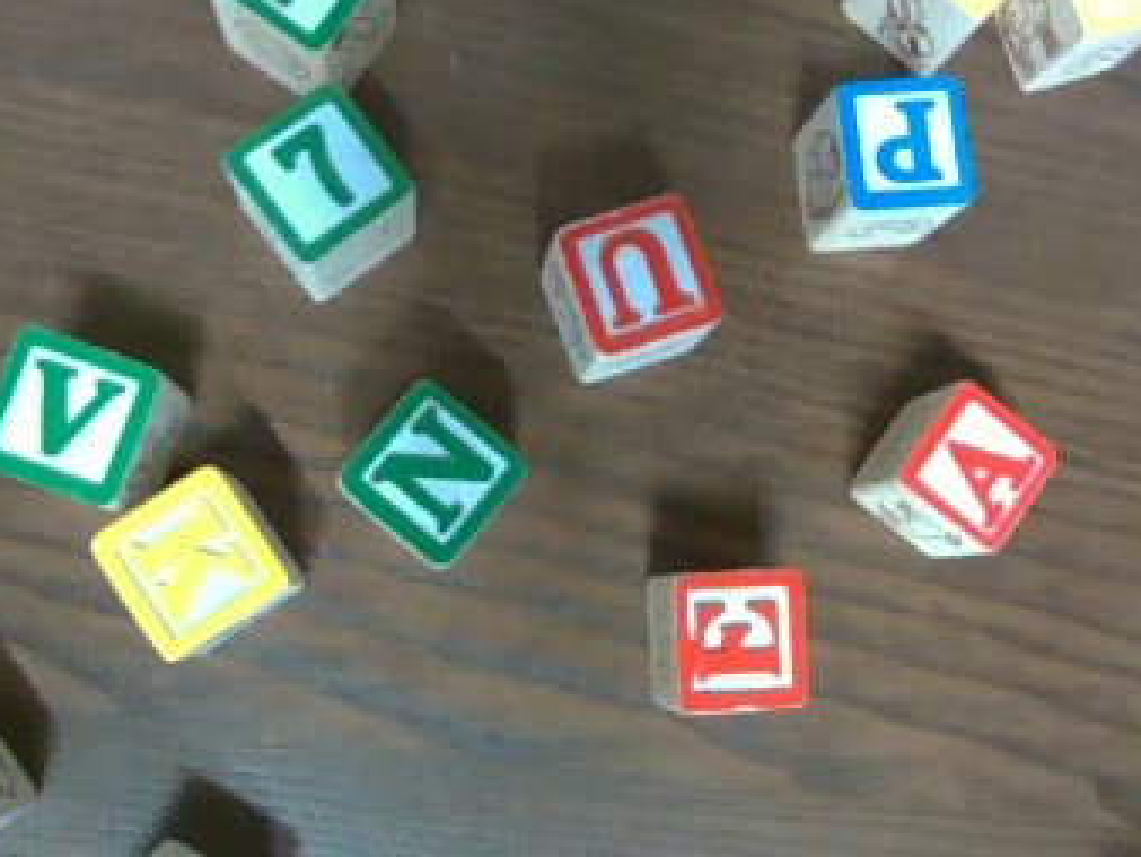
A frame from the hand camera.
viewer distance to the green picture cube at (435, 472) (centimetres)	23.0
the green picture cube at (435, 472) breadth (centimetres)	3.0
